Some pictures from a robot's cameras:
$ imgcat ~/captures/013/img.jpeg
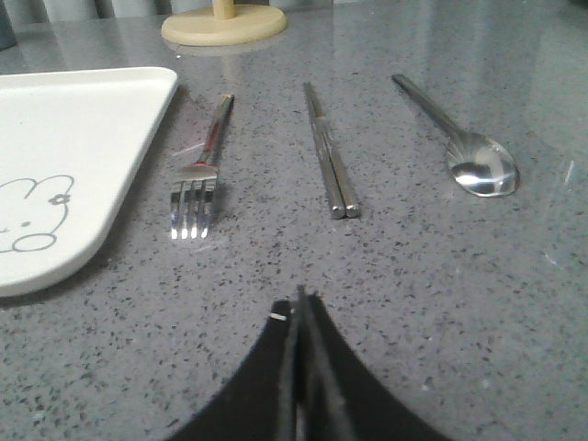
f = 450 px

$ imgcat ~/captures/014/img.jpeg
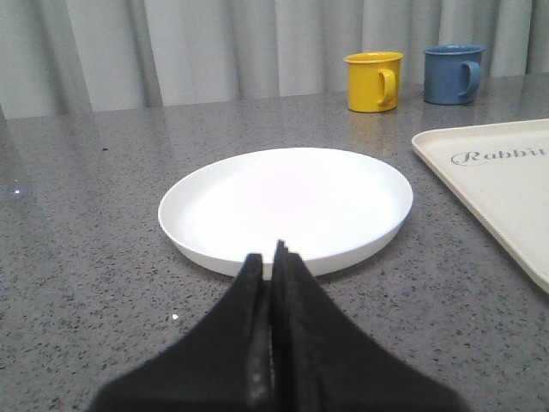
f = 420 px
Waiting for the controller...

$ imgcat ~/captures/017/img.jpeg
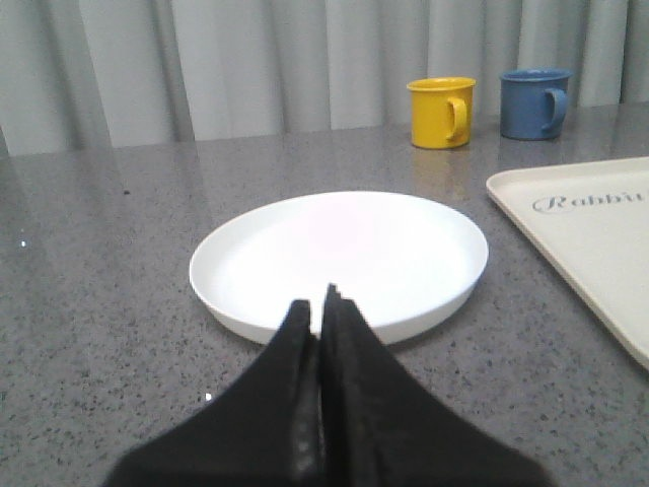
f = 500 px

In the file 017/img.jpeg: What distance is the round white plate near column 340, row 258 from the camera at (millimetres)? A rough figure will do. 342
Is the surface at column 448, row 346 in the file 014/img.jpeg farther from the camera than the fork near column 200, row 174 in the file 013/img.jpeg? nope
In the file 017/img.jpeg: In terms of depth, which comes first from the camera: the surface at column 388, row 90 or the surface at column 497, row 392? surface at column 497, row 392
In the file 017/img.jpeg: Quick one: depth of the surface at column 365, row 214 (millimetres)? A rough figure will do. 395
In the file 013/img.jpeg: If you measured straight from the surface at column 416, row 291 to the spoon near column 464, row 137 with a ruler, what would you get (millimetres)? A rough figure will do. 142
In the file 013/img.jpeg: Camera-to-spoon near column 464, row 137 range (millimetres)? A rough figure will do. 288
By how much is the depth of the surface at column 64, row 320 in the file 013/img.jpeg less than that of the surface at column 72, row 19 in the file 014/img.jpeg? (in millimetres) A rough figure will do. 464
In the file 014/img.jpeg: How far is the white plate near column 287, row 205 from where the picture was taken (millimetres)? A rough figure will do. 336
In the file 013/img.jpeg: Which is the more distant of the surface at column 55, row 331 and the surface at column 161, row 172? surface at column 161, row 172
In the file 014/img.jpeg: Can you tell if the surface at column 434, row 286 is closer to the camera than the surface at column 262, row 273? nope
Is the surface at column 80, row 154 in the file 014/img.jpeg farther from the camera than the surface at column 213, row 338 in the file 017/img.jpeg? yep
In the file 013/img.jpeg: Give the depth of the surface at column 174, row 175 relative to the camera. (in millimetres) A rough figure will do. 274
